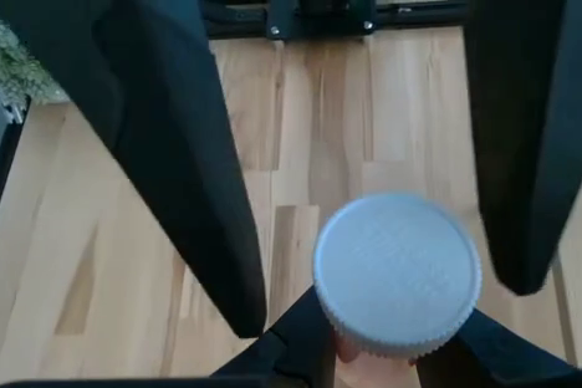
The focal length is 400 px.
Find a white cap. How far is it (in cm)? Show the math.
Position in the image: (398, 277)
Endpoints: (337, 331), (451, 217)
Apparent size = sqrt((451 - 337)**2 + (331 - 217)**2) = 161 px
Physical size ~ 2.7 cm
Distance from the camera = focal length * physical size / apparent size = 400 * 2.7 / 161 = 6.7 cm
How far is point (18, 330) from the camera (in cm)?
39.2
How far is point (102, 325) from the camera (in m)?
0.386
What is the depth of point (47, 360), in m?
0.379
